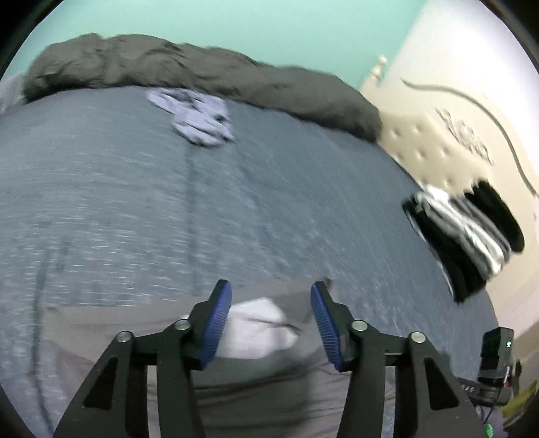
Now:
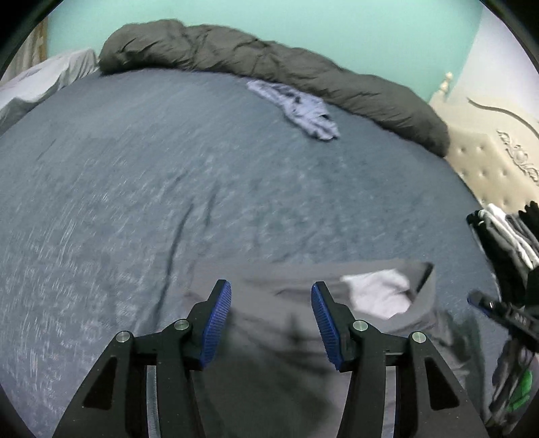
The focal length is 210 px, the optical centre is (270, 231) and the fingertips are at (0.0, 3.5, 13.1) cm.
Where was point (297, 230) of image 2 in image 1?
[137, 266]
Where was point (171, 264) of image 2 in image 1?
[36, 311]
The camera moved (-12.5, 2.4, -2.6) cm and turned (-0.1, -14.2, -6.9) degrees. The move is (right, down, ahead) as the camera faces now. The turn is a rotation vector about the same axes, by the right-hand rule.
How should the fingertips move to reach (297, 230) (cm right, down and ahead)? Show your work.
Same point in image 1: (137, 266)
Lens distortion: too large to triangulate
Estimated depth ~ 24.3 cm
Right of the camera = (x - centre x) * depth / focal length = (297 - 270) * 24.3 / 210 = 3.1 cm
Down from the camera = (y - centre y) * depth / focal length = (230 - 231) * 24.3 / 210 = -0.1 cm
Offset = (right, down, depth) - fingertips = (3.1, -0.1, 24.3) - (0.0, 3.5, 13.1) = (3.1, -3.6, 11.2) cm
Between the fingers? no
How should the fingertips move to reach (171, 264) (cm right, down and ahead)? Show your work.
Same point in image 1: (36, 311)
Lens distortion: too large to triangulate
Estimated depth ~ 17.4 cm
Right of the camera ~ -9.0 cm
Down from the camera ~ 3.0 cm
Offset = (right, down, depth) - fingertips = (-9.0, 3.0, 17.4) - (0.0, 3.5, 13.1) = (-9.0, -0.5, 4.3) cm
Between the fingers? no
